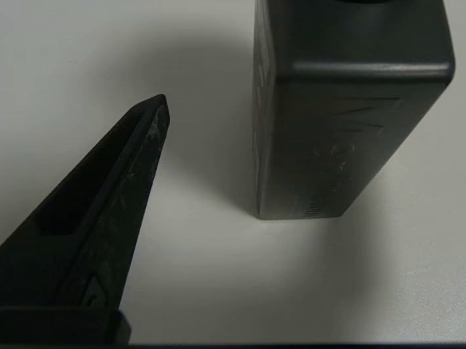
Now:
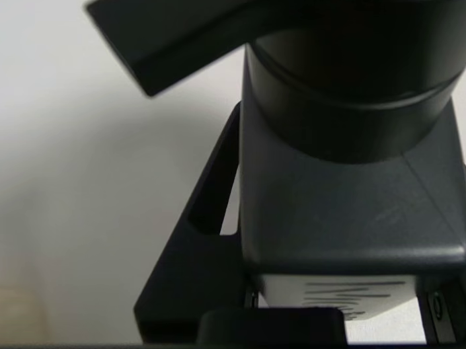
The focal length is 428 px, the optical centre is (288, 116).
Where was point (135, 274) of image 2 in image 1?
hidden
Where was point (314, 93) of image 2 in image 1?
on the gripper
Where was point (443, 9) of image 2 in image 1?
on the gripper
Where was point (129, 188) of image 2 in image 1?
[77, 125]
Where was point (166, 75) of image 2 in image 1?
on the gripper
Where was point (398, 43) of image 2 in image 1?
on the gripper
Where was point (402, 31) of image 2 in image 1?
on the gripper
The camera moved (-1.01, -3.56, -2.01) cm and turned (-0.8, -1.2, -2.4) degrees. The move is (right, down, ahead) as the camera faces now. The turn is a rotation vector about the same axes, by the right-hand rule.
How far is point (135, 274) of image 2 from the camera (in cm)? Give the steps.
Match in image 1: hidden, so can't triangulate
Depth ≈ 18.1 cm
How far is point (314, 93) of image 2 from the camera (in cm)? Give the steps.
Match in image 1: it moves with the camera, so can't triangulate
Depth ≈ 7.8 cm
